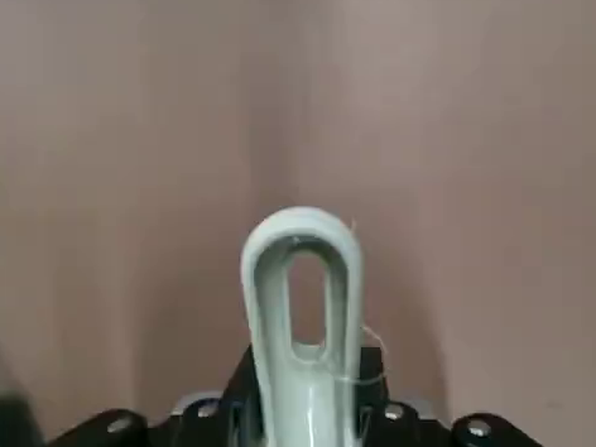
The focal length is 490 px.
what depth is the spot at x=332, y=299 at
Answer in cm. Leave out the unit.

13.2

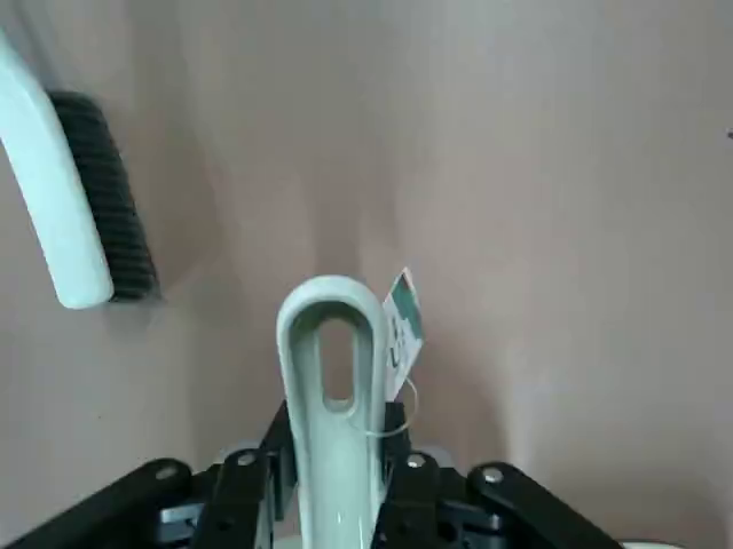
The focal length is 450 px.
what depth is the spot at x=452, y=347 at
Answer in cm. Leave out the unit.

31.3

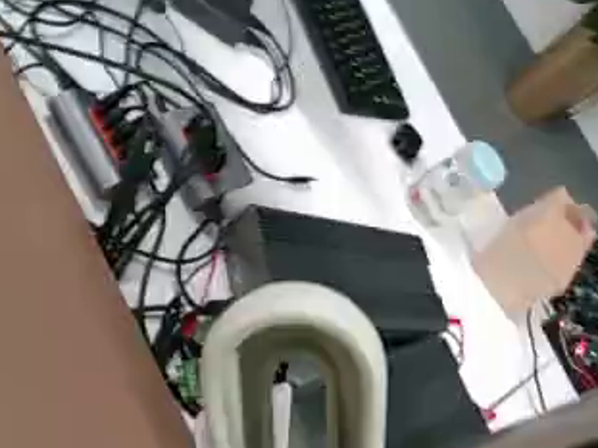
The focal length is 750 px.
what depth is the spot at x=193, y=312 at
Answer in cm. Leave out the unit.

64.9

